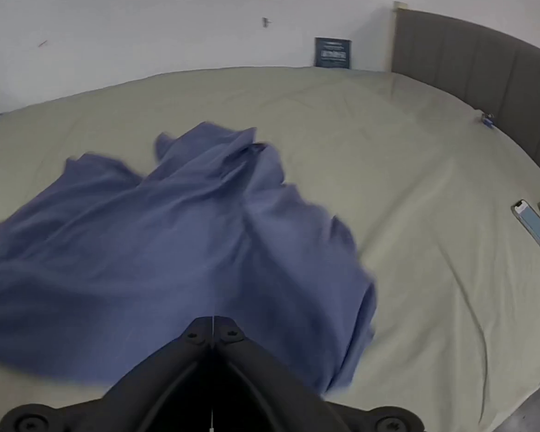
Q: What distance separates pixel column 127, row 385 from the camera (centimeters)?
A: 5.5cm
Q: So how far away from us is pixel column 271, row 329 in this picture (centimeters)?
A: 19.8cm
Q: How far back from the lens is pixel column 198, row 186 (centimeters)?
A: 30.9cm
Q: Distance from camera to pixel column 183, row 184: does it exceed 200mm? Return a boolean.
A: true
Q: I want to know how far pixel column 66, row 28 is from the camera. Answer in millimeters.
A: 667mm
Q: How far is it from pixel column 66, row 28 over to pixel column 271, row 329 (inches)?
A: 50.6in
